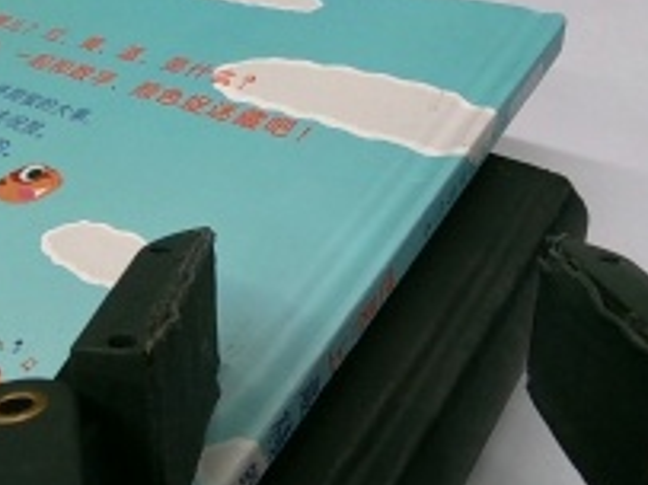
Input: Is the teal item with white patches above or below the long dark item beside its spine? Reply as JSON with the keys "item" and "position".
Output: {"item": "teal item", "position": "above"}
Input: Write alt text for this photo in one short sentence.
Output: A teal book with white patches and red and blue print seen close up between dark gripper fingers.
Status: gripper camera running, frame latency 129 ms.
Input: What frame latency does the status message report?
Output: 129 ms
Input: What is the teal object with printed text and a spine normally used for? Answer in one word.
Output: Reading
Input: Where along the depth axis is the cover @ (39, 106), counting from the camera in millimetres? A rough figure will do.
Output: 181 mm.
